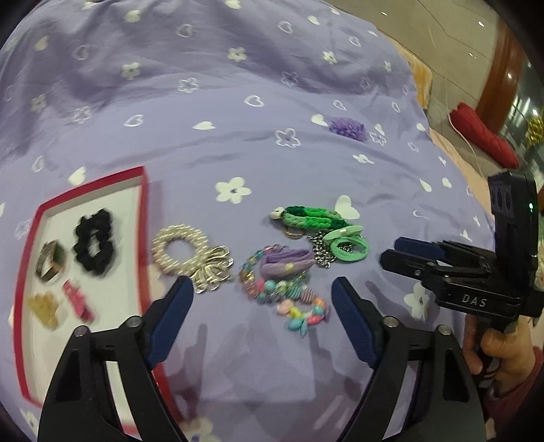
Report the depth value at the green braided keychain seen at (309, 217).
~22.2 centimeters

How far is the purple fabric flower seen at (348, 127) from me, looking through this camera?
~35.0 centimeters

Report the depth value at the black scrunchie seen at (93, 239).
~18.7 centimeters

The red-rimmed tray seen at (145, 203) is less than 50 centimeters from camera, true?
yes

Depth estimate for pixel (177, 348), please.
~13.9 centimeters

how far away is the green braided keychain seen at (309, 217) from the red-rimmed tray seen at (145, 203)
~18.7 centimeters

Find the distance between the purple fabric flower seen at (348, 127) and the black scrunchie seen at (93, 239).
~44.7 centimeters

